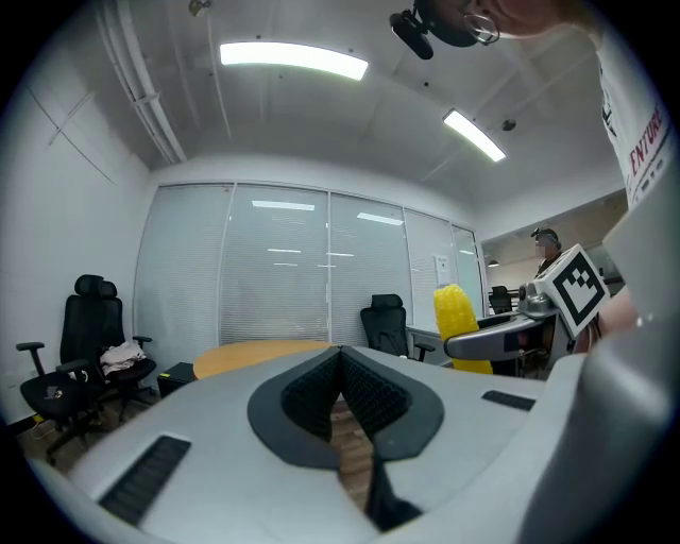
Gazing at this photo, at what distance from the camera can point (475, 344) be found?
0.422 ft

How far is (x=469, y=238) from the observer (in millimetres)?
2633

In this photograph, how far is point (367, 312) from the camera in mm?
1608

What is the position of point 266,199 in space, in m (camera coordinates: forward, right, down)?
(1.582, -0.797, -0.773)

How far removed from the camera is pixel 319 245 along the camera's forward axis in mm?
1668

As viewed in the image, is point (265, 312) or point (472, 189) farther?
point (472, 189)

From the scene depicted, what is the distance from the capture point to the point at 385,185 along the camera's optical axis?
211.4 cm

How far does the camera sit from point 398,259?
76.45 inches

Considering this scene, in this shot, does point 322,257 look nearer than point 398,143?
Yes

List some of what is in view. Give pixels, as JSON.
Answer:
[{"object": "corn cob", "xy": [459, 318]}]

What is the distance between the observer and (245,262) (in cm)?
142.7

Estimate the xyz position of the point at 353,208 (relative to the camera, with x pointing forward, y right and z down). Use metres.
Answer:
(1.871, 0.171, -0.743)

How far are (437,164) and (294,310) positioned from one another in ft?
11.482

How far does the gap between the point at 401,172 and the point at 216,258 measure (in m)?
2.805

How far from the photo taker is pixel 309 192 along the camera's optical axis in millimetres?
1741

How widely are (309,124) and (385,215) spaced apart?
5.956 feet

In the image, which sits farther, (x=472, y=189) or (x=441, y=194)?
(x=472, y=189)

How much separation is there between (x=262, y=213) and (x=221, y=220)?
1.469 feet
